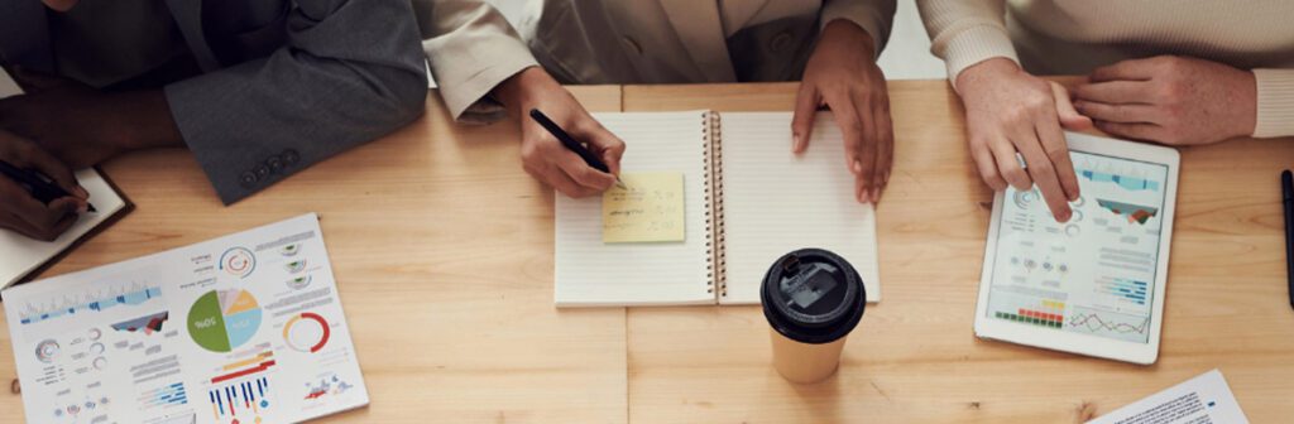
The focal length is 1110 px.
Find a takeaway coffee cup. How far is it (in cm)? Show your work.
Position in the image: (810, 312)
Opposite edges: (803, 381), (818, 249)
Apparent size = √((818 − 803)² + (381 − 249)²) = 133 px
True size ≈ 10.6 cm
Distance from the camera = focal length × true size / apparent size = 1110 × 10.6 / 133 = 88.5 cm
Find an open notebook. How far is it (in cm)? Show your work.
Position in the image: (717, 212)
Opposite edges: (556, 249), (852, 181)
Apparent size = √((852 − 556)² + (249 − 181)²) = 304 px
True size ≈ 29.8 cm
Distance from the camera = focal length × true size / apparent size = 1110 × 29.8 / 304 = 108.8 cm
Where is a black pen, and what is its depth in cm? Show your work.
Position in the image: (571, 144)
Opposite edges: (531, 110), (624, 184)
Apparent size = √((624 − 531)² + (184 − 110)²) = 119 px
True size ≈ 11.5 cm
Distance from the camera = focal length × true size / apparent size = 1110 × 11.5 / 119 = 107.3 cm
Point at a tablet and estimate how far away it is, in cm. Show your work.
Position in the image: (1086, 258)
Opposite edges: (1024, 342), (1161, 147)
Apparent size = √((1161 − 1024)² + (342 − 147)²) = 238 px
True size ≈ 23.2 cm
Distance from the camera = focal length × true size / apparent size = 1110 × 23.2 / 238 = 108.2 cm
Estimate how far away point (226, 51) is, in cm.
115.4
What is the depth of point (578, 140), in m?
1.109
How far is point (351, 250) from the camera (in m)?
1.087
